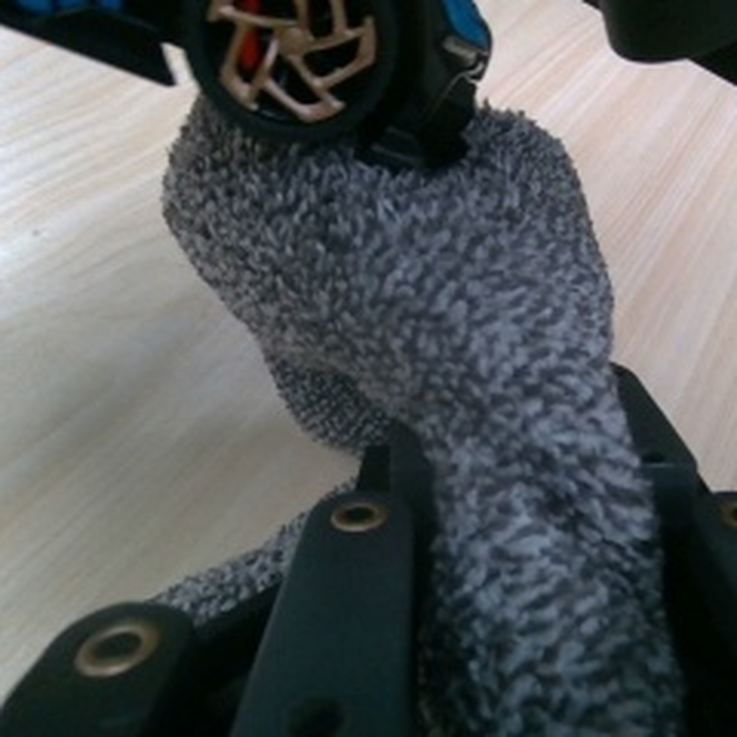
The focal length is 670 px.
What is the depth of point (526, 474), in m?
0.07
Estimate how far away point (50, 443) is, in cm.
14.6
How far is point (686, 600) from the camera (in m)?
0.07
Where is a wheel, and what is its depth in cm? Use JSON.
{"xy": [290, 56], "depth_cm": 6.7}
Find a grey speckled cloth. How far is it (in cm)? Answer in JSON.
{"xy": [413, 284], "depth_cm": 8.0}
